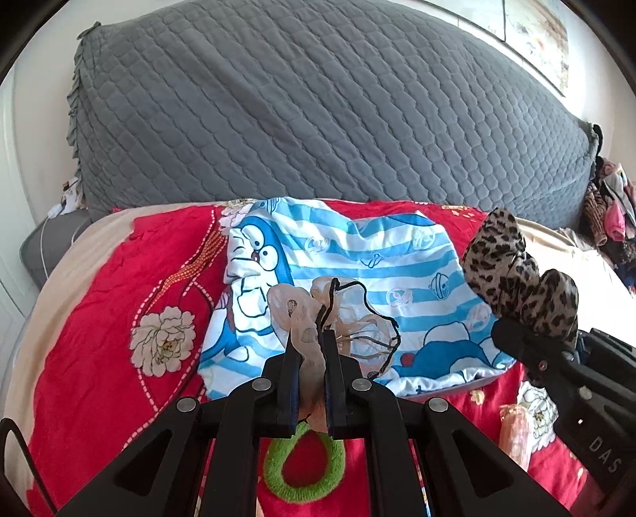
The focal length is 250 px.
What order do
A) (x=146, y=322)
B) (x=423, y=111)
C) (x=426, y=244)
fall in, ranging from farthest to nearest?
(x=423, y=111) > (x=426, y=244) > (x=146, y=322)

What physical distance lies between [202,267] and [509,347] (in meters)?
0.352

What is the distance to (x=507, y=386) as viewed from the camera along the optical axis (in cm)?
19.9

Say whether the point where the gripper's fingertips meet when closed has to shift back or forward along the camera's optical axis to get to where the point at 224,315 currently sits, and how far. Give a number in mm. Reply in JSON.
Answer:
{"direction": "forward", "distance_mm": 98}

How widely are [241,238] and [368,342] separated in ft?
0.693

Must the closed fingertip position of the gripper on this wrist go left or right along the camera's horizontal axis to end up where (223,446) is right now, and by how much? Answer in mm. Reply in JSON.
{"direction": "left", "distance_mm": 24}

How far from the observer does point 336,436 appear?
67 millimetres

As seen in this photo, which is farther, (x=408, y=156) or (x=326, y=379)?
(x=408, y=156)

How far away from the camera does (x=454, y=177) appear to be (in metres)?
0.559

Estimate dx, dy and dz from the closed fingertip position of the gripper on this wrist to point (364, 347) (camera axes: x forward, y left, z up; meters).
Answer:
(0.006, -0.029, -0.009)

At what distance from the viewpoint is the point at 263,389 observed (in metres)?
0.078

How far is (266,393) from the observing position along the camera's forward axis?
0.248 ft

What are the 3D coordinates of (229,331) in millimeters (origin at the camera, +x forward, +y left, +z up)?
(232, 86, -59)

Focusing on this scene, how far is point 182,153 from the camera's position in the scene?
45.3cm

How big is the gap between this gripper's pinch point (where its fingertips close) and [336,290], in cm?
2.9

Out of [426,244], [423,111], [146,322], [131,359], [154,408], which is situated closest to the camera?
[154,408]

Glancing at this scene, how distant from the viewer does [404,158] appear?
524 mm

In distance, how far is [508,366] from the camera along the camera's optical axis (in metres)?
0.178

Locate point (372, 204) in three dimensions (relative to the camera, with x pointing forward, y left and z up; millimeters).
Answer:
(497, -123, 144)

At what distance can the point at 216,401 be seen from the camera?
0.076 m

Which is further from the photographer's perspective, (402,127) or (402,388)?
(402,127)

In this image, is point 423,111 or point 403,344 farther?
point 423,111

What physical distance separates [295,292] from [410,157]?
0.553m

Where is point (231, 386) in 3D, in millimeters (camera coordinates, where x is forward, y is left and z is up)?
(170, 65, -89)

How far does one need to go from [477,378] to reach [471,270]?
0.506 ft

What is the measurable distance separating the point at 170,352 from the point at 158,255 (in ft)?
0.575
